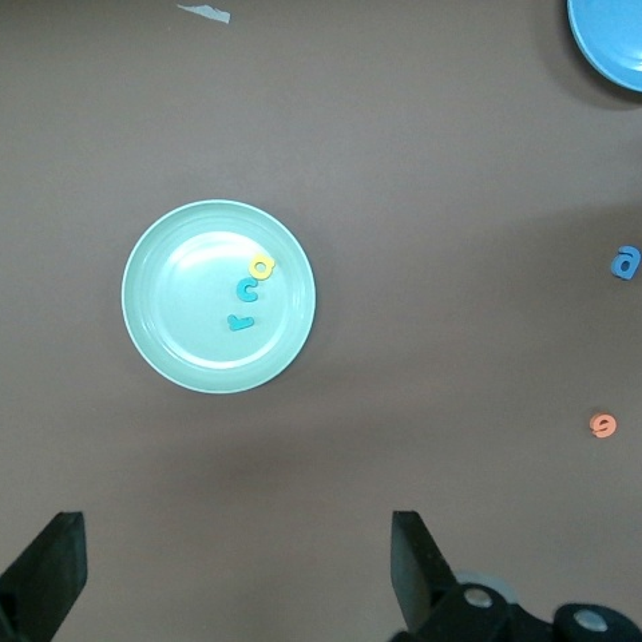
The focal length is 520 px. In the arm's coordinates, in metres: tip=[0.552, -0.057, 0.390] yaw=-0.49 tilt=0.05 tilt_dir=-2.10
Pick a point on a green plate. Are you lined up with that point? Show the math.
Green plate: pixel (220, 320)
Going straight down, the gripper lands at: (264, 335)
Error right in the image ≈ -0.047 m
Error up in the image ≈ 0.017 m
Image right, in the arm's axes = (cos(yaw), sin(yaw)) = (cos(-0.49), sin(-0.49)) = (0.882, -0.471)
Image up, in the arm's axes = (-sin(yaw), cos(yaw)) = (0.471, 0.882)
Move = error right × image right + error up × image up = -0.047 × (0.882, -0.471) + 0.017 × (0.471, 0.882) = (-0.033, 0.037) m
Goal = tip + move = (0.552, -0.057) + (-0.033, 0.037) = (0.519, -0.020) m
Distance to move = √((-0.033)² + 0.037²) = 0.050 m
Lined up (within 0.02 m)? 0.050 ≥ 0.02, so no
